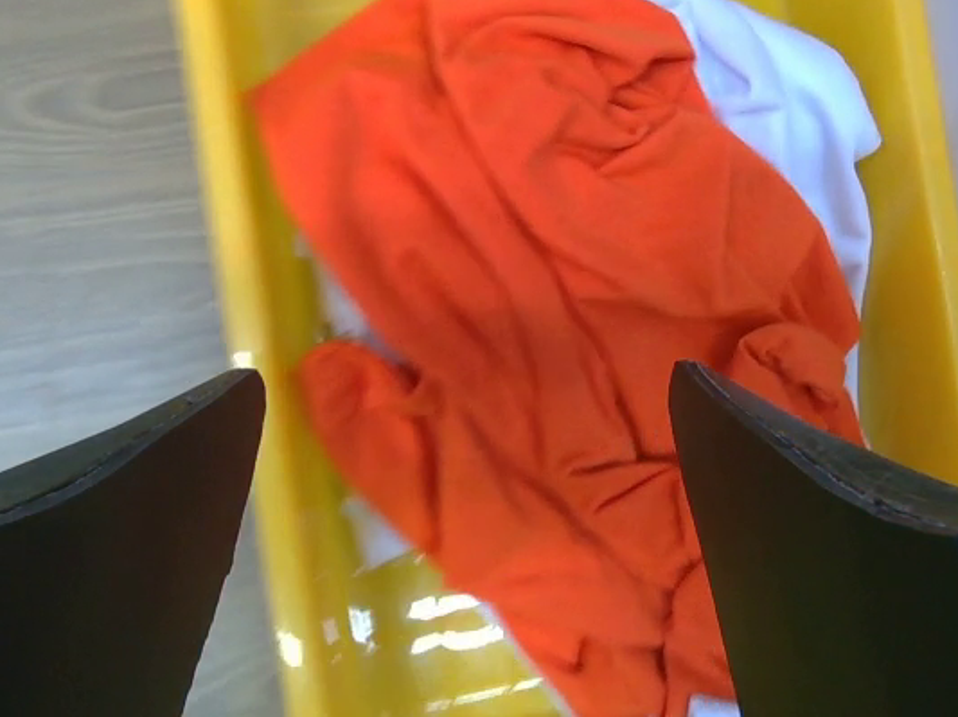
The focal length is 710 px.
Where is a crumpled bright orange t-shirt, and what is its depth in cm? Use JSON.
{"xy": [576, 268], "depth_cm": 23.5}
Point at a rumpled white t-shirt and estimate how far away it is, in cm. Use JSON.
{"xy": [773, 88], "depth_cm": 25.2}
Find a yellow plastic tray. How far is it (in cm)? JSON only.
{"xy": [216, 124], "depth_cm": 20.8}
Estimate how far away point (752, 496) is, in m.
0.105
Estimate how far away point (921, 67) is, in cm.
25.2
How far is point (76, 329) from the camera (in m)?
0.273
